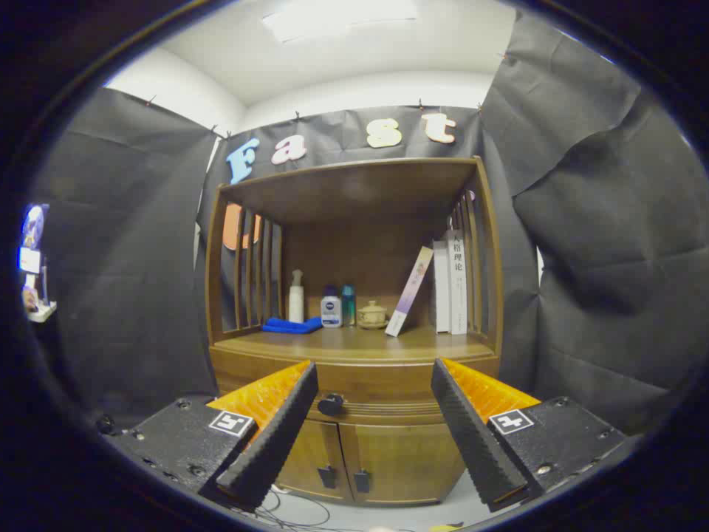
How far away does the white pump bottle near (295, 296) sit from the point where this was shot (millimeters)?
~752 mm
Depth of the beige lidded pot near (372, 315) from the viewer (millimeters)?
~668 mm
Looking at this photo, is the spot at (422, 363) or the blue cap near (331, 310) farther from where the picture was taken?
the blue cap near (331, 310)
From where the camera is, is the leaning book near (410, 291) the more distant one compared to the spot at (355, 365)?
yes
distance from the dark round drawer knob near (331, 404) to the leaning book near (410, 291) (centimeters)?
~33.7 cm
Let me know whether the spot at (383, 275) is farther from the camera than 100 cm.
no
